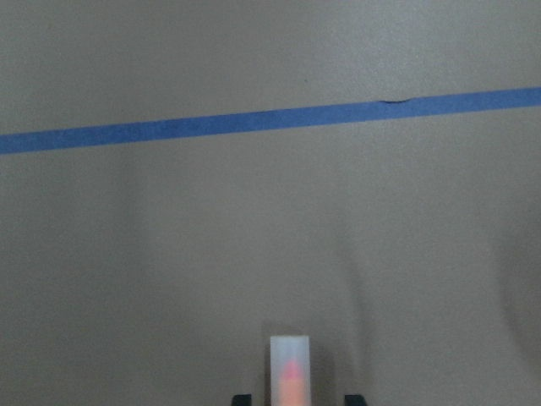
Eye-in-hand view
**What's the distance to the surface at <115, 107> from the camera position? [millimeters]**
196

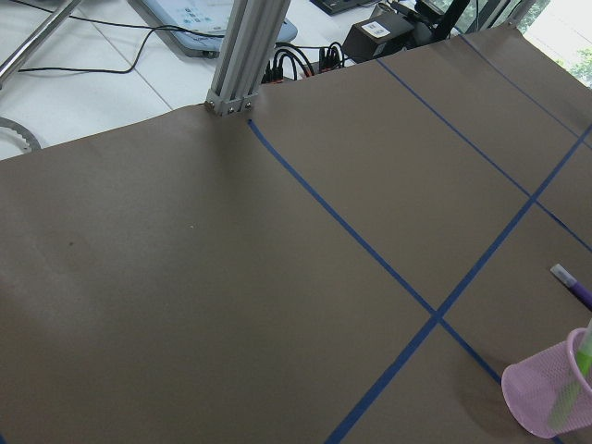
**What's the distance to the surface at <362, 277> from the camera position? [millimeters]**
503

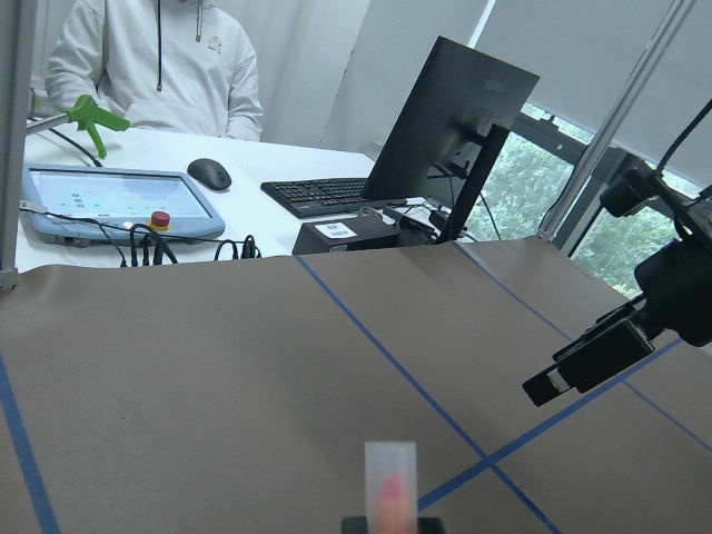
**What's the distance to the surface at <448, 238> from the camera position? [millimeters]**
1186

